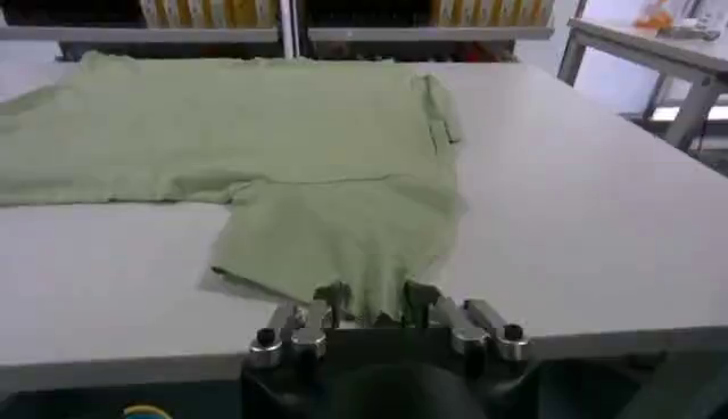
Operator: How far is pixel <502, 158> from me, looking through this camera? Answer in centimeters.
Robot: 38.7 centimeters
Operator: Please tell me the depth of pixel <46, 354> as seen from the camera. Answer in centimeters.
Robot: 19.4 centimeters
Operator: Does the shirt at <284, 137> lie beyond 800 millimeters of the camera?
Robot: no
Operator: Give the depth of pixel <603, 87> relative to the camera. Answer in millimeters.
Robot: 2205 millimeters
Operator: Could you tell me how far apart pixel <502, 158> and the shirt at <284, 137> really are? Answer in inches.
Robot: 9.1 inches
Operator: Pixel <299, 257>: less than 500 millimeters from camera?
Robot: yes
